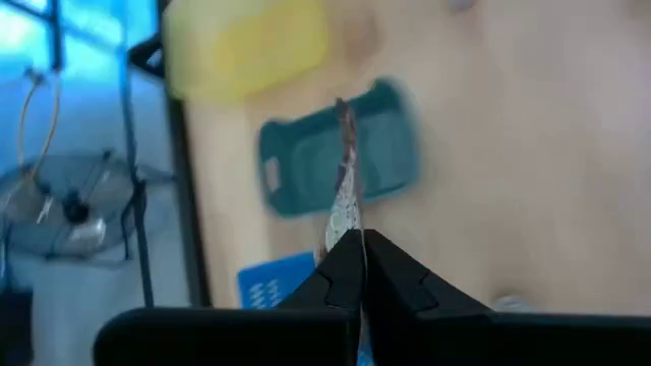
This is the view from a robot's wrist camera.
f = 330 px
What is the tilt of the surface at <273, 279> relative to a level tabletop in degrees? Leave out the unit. 8
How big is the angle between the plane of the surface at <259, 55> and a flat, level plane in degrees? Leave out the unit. 1
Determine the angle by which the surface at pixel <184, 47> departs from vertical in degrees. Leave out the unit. 12
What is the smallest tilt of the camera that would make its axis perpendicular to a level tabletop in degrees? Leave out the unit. 26
